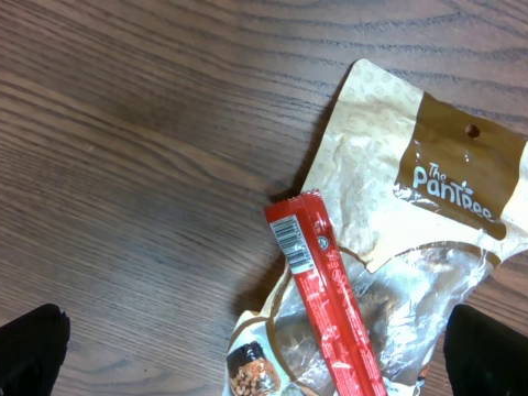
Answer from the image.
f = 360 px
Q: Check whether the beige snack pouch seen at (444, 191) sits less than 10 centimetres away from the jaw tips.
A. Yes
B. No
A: B.
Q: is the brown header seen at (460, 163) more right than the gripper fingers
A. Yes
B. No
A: A.
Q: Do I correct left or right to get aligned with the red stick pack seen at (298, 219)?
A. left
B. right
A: B.
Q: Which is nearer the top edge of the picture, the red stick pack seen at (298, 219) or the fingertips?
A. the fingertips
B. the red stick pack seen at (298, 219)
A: B.
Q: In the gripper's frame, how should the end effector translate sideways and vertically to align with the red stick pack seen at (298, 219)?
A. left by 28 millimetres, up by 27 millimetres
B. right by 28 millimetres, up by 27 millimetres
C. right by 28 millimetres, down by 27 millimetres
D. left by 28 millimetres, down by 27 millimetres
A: C.
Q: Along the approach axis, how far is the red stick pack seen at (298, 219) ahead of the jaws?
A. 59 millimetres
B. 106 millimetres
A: B.
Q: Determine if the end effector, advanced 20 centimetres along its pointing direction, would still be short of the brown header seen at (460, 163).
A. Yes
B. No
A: B.
